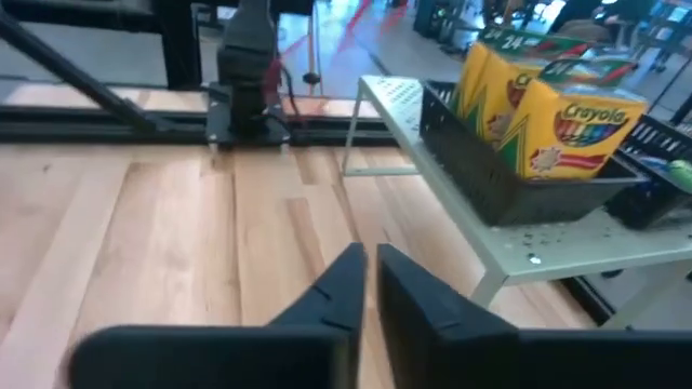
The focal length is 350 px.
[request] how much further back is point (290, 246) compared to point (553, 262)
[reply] From the viewpoint, point (290, 246) is farther than point (553, 262) by approximately 17.0 centimetres.
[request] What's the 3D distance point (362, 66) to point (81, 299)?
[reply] From point (362, 66) to point (81, 299) it is 322.9 centimetres.
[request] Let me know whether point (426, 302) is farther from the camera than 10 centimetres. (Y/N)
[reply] N
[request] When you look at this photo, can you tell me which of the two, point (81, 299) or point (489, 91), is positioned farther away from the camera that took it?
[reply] Between point (81, 299) and point (489, 91), the greater distance from the camera belongs to point (81, 299).
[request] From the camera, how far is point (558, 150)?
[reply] Point (558, 150) has a depth from the camera of 23.0 centimetres.
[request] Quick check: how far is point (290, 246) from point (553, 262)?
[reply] The segment joining point (290, 246) and point (553, 262) has a length of 26.7 centimetres.
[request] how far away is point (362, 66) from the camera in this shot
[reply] The distance between the lens and point (362, 66) is 323.7 centimetres.
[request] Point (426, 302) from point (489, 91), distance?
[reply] The real-world distance between point (426, 302) and point (489, 91) is approximately 23.3 centimetres.
